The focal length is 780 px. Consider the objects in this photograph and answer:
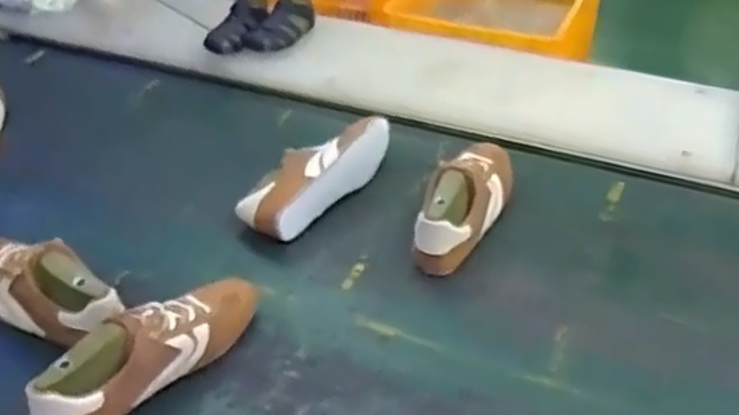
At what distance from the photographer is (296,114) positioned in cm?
128.2

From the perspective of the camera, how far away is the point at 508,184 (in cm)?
108.2

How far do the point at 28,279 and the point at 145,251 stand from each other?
0.667 ft

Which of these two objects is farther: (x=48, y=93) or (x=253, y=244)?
(x=48, y=93)

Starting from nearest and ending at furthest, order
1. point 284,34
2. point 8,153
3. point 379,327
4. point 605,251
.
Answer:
point 379,327, point 605,251, point 8,153, point 284,34

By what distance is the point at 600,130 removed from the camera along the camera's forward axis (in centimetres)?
123.9

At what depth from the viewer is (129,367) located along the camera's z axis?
77.3 cm

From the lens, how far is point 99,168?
1.211 m

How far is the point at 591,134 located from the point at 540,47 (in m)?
0.467

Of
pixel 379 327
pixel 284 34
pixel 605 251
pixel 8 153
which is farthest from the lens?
pixel 284 34

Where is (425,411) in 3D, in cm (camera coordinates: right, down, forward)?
(5.6, 20.7, 79.0)

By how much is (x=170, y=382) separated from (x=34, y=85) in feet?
2.476

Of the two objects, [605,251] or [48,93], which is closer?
[605,251]

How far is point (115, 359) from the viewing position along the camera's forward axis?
0.765 m

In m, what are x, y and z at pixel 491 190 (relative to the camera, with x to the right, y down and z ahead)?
(0.162, -0.022, 1.030)

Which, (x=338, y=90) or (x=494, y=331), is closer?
(x=494, y=331)

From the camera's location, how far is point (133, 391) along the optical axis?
787 millimetres

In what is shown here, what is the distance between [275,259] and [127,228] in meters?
0.243

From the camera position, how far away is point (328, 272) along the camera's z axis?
3.207 feet

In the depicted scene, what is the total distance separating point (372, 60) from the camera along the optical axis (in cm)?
127.5

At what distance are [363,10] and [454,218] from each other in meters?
1.034

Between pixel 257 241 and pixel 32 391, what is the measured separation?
37.1 centimetres

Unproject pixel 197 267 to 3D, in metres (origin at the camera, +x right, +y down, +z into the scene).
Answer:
(-0.226, 0.078, 1.021)
